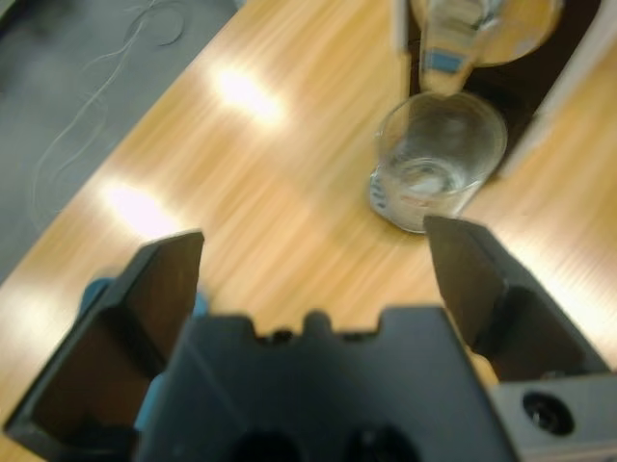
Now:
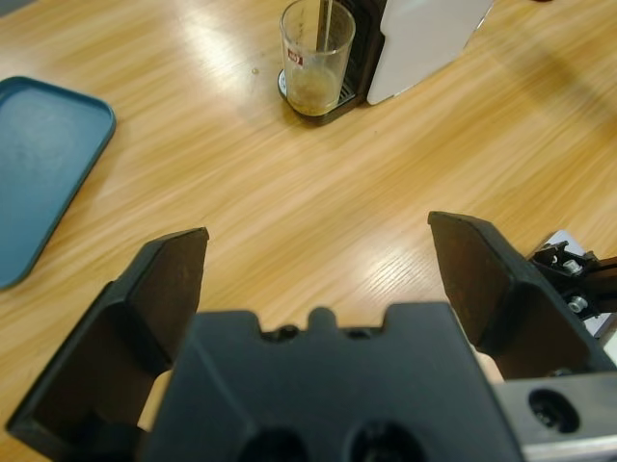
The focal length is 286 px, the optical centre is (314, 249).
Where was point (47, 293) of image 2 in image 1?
out of view
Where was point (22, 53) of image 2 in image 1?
[94, 242]
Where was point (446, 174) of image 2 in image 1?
out of view
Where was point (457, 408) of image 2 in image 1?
on the gripper
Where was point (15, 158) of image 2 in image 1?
hidden
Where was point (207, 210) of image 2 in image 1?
hidden
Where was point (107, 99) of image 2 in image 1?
hidden
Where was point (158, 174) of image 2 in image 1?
hidden
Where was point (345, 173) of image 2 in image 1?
hidden
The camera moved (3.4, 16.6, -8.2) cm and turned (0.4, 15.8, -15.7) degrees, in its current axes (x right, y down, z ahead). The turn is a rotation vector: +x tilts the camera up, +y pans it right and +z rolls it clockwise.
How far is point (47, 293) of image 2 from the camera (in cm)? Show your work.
Match in image 1: out of view, so can't triangulate
Depth ≈ 28.9 cm
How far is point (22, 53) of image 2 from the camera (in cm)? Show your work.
Match in image 1: (94, 242)
Lens distortion: too large to triangulate
Depth ≈ 35.5 cm
